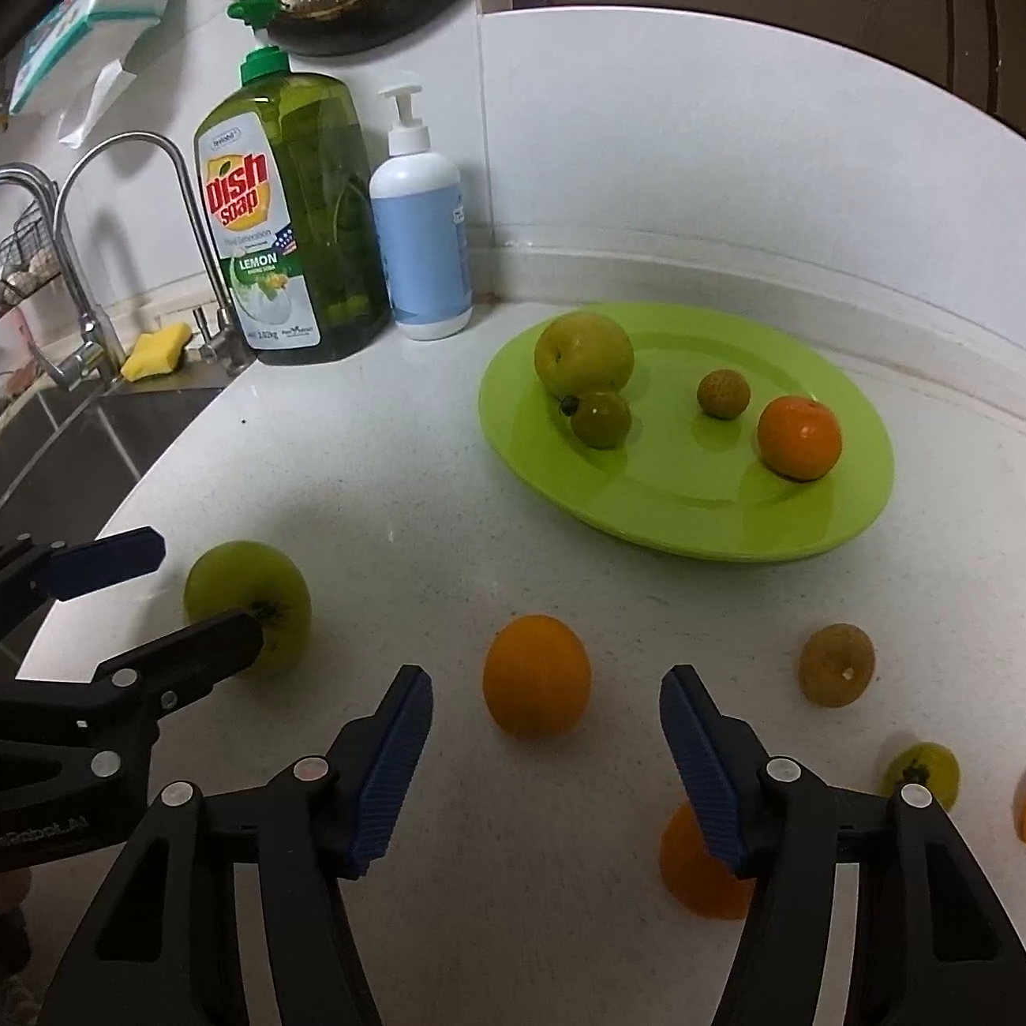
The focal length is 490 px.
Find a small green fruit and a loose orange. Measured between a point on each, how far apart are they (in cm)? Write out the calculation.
Small green fruit: at (925, 775), depth ≈ 10.3 cm
Loose orange: at (535, 685), depth ≈ 13.2 cm
Offset in the image plane ≈ 12.4 cm
Depth offset = 13.2 - 10.3 = 2.9 cm
Straight-line distance = sqrt(offset in the image plane^2 + depth offset^2) = sqrt(12.4^2 + 2.9^2) = 12.7 cm
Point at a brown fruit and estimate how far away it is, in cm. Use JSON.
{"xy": [839, 664], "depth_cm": 13.4}
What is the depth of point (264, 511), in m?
0.217
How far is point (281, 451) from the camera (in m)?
0.249
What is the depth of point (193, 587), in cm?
13.2
